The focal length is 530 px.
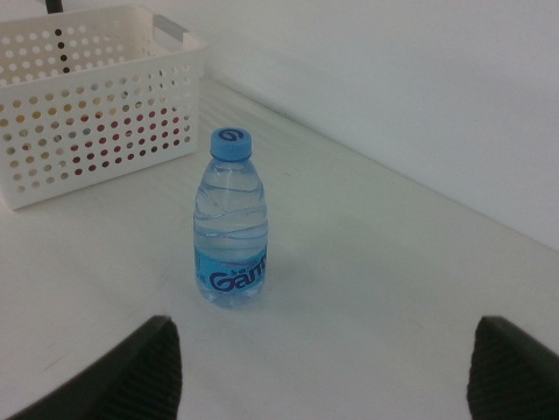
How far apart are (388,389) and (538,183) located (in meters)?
0.303

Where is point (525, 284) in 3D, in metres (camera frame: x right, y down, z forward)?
(0.257, 0.077, 0.542)

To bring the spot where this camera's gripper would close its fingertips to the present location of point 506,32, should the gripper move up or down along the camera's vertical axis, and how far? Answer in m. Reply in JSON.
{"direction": "up", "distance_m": 0.213}

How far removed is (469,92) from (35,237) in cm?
49.4

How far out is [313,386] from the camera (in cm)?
42.9

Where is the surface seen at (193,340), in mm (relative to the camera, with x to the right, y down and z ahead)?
(-74, 113, 463)

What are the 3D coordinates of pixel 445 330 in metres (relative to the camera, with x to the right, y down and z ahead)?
(0.154, 0.112, 0.484)

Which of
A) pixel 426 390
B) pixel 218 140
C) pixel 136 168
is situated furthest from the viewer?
pixel 136 168

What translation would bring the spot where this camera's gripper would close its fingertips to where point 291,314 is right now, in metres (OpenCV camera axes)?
(0.000, 0.066, 0.373)

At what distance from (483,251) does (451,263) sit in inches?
1.91

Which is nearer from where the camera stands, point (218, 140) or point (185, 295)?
point (218, 140)

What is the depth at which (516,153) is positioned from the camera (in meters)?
0.579

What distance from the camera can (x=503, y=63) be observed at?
1.799ft

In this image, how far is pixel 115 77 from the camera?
0.565 m

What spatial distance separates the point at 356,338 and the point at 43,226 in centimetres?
34.7

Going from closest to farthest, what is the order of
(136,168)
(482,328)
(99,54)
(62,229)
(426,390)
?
(482,328), (426,390), (62,229), (136,168), (99,54)

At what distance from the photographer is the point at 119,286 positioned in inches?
20.01

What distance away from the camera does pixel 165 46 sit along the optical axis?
2.430ft

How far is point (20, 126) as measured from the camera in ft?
1.714

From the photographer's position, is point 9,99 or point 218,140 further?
point 9,99

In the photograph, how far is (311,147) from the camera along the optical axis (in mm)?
748

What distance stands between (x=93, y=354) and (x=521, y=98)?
0.484 metres

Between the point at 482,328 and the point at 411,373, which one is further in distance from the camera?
the point at 411,373

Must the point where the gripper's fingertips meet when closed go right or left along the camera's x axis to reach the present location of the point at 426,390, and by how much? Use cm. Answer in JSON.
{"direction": "right", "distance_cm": 11.0}

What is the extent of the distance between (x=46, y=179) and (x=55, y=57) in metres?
0.204

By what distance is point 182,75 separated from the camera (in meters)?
0.626

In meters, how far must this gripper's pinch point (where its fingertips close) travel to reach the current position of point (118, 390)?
0.050
